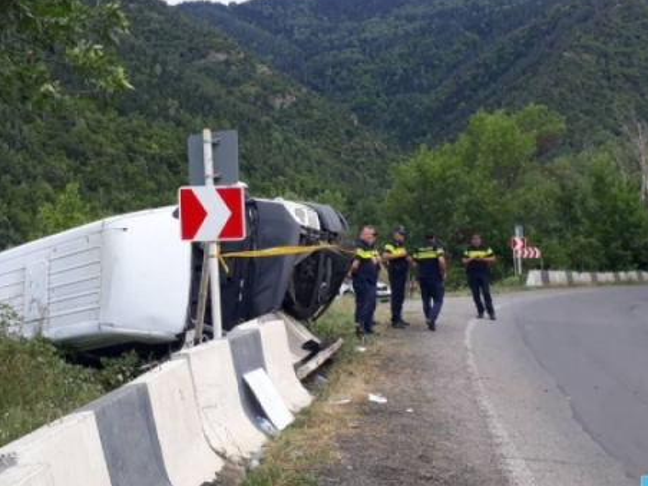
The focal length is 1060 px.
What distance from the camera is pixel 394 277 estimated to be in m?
19.1

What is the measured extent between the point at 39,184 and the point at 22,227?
134 inches

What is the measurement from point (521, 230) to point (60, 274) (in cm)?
3920

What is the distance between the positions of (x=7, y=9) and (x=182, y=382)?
2705 mm

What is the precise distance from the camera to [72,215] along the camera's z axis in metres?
33.2

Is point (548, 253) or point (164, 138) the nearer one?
point (164, 138)

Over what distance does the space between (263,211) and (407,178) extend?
56.3 metres

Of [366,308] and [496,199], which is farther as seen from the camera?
[496,199]

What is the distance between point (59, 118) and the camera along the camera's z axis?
7682 mm

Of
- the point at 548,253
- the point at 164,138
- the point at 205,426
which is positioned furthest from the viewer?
the point at 548,253

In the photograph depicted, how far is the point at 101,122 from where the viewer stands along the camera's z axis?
9.15 metres

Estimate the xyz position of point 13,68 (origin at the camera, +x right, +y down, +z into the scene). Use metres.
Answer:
(-2.06, -1.16, 6.94)

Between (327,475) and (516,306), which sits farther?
(516,306)

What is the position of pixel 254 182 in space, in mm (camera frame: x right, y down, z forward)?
(-3896, -3374, 59589)

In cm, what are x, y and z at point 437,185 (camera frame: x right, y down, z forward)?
(708, -358, 6760)

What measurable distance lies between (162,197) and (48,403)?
115 ft

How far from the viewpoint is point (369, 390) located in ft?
37.1

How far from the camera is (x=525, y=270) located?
204ft

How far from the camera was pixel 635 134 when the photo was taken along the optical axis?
8160cm

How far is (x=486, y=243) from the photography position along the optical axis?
65.7 m

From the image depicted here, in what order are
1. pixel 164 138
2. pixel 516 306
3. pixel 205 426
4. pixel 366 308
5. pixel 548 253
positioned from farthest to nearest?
pixel 548 253, pixel 164 138, pixel 516 306, pixel 366 308, pixel 205 426

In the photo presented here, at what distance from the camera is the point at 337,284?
51.4ft

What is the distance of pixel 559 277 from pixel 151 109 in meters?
22.4
